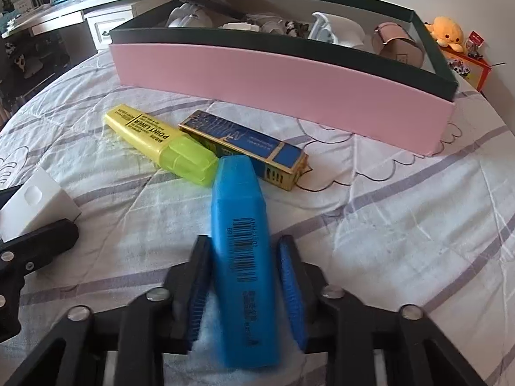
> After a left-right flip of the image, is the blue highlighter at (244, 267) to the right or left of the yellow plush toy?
right
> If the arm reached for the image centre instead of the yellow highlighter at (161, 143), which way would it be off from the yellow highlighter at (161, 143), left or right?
right
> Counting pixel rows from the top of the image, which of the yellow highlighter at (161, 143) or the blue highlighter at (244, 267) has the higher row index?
the blue highlighter
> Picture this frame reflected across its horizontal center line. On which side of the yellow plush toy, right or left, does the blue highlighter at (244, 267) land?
left
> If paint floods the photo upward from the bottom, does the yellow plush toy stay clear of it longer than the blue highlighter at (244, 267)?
yes
